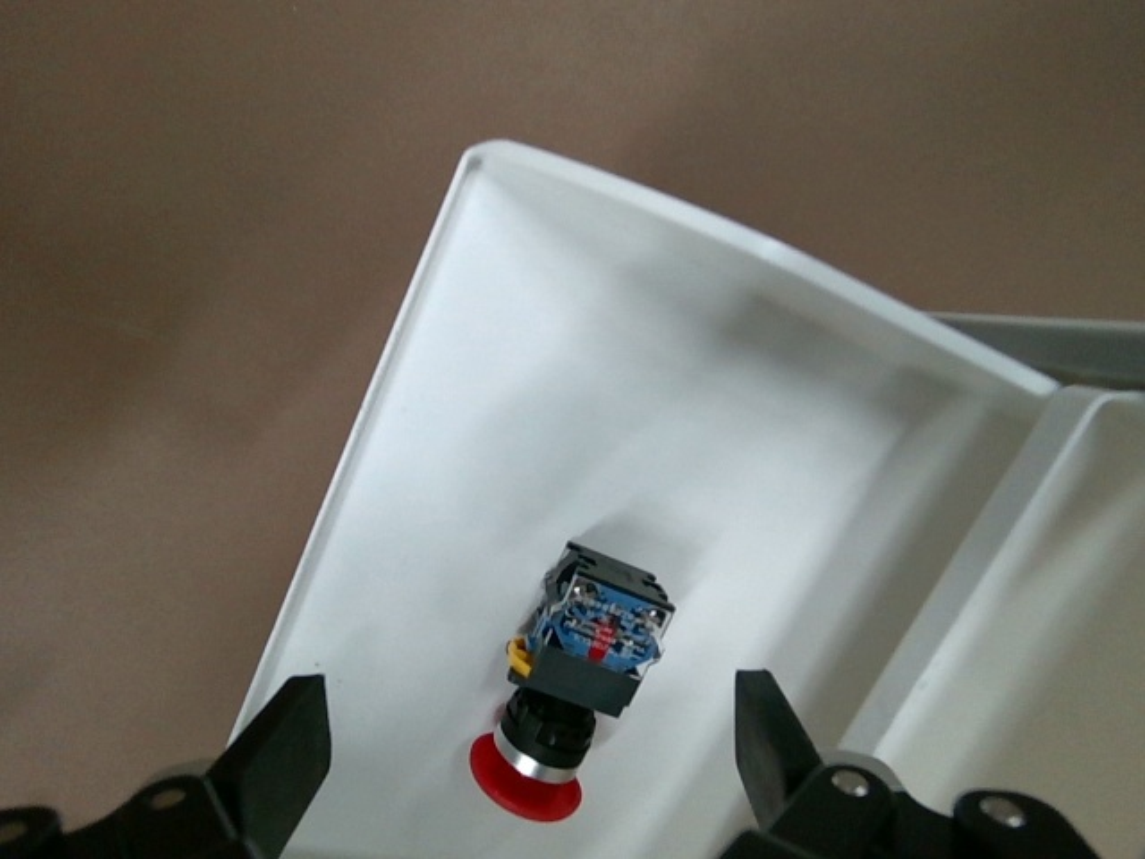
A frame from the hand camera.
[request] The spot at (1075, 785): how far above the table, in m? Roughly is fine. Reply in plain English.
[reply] It's 0.24 m up.
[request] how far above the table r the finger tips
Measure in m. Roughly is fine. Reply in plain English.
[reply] The tips are 0.22 m up.
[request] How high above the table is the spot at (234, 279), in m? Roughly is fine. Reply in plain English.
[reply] It's 0.00 m up.
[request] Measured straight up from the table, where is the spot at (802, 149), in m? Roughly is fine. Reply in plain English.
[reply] Its height is 0.00 m.
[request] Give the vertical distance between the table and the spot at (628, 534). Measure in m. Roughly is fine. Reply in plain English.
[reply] It's 0.15 m up.
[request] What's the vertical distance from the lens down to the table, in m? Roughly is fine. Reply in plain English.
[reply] It's 0.36 m up.
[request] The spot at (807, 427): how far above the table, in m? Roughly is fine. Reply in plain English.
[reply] Its height is 0.15 m.
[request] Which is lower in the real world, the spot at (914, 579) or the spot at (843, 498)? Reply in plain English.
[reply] It's the spot at (843, 498).
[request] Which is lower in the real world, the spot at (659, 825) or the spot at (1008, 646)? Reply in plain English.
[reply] The spot at (659, 825) is lower.
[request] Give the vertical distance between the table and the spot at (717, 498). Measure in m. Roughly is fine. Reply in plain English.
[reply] Its height is 0.15 m.
